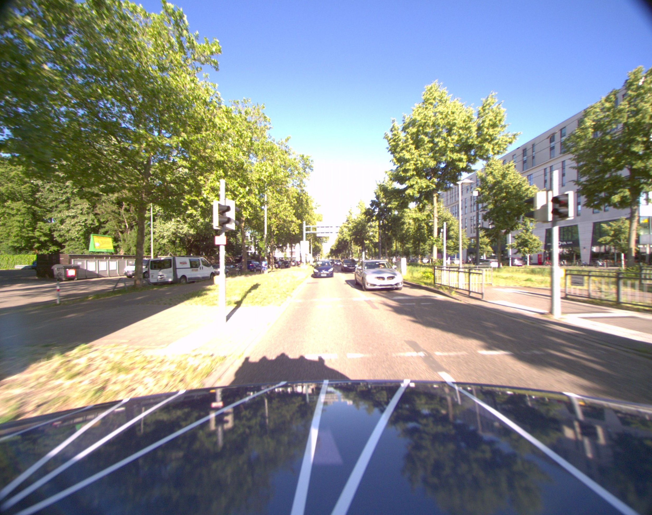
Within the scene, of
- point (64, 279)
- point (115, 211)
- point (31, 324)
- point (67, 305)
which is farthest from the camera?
point (115, 211)

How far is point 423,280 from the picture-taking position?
42.2ft

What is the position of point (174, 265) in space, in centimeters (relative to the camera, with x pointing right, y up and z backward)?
(-931, -50, -1474)

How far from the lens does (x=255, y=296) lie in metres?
9.90

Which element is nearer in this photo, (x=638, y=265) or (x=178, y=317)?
(x=178, y=317)

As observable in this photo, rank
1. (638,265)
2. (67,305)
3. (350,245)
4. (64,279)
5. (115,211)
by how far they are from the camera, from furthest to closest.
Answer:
(350,245)
(115,211)
(64,279)
(638,265)
(67,305)

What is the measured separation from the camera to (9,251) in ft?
111

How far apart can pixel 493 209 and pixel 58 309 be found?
31669mm

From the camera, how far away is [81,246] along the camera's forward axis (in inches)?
1342

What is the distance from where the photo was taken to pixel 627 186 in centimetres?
1319

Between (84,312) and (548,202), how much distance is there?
13.7m

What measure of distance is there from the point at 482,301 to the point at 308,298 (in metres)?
6.52

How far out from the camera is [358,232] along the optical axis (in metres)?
33.1

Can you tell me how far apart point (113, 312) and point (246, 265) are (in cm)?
1938

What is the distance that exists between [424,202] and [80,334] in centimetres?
1502

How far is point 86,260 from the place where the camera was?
22594 mm

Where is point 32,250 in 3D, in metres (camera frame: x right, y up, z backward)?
(-42.05, 1.00, -34.41)

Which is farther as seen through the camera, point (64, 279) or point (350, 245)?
point (350, 245)

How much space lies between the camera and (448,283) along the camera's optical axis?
11577 millimetres

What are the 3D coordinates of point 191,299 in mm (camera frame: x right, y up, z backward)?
(-5334, -1659, -9509)

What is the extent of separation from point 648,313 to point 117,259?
120 ft

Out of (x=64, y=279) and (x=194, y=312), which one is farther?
(x=64, y=279)

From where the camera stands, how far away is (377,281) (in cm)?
1178
